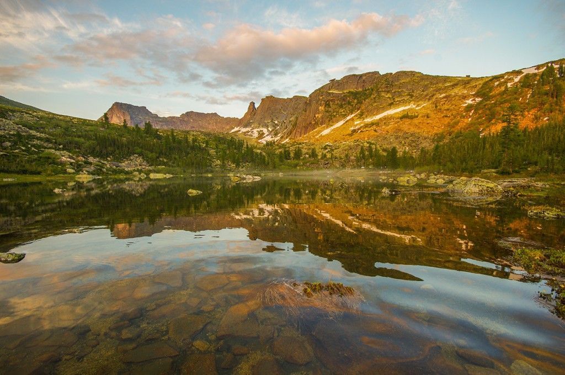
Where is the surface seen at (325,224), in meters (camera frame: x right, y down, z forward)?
(3.63, 3.10, 23.30)

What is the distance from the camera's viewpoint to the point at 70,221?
2602cm

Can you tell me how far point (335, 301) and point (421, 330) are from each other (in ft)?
9.11

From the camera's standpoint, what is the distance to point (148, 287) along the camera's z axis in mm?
11000

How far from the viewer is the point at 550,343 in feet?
23.7

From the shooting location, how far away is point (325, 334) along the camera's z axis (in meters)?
7.68

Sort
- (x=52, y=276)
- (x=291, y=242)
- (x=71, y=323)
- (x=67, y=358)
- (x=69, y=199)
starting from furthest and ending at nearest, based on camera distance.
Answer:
1. (x=69, y=199)
2. (x=291, y=242)
3. (x=52, y=276)
4. (x=71, y=323)
5. (x=67, y=358)

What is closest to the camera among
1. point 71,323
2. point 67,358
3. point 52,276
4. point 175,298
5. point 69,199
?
point 67,358

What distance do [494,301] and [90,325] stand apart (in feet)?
43.0

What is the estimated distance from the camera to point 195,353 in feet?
22.9

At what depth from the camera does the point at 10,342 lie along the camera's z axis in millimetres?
7309

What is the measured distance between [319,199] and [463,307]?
33.6 metres

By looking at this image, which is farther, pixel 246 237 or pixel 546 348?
pixel 246 237

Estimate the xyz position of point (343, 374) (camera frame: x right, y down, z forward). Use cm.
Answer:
(136, 416, 619)

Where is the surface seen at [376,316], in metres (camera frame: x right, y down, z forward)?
(2.94, 4.02, 8.70)

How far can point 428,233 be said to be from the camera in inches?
770

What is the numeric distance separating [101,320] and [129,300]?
138cm

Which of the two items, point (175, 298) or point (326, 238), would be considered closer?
point (175, 298)

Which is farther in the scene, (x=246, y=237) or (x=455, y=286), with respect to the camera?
(x=246, y=237)

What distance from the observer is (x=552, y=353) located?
22.2 feet

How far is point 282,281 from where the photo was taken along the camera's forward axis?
1155cm

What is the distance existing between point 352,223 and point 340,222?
1.23 meters

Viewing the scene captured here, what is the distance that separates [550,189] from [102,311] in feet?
213
